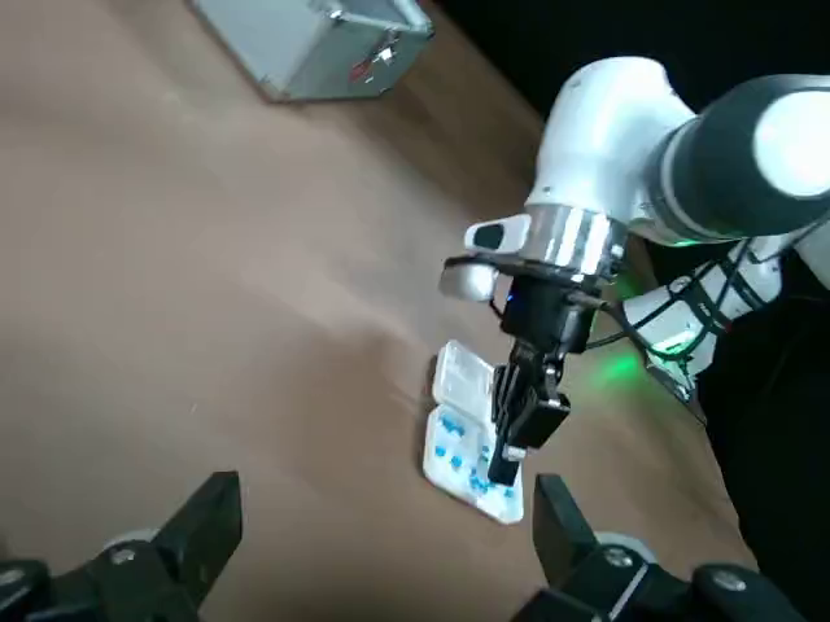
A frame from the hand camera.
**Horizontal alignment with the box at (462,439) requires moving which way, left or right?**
Right.

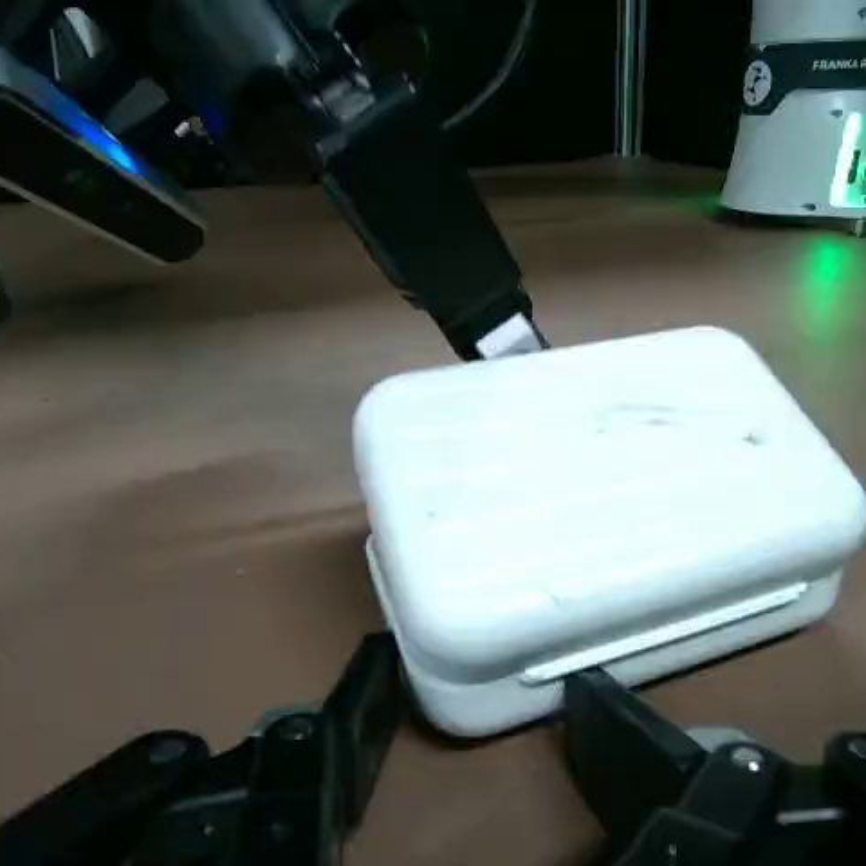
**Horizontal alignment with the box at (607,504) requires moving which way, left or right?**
Right.

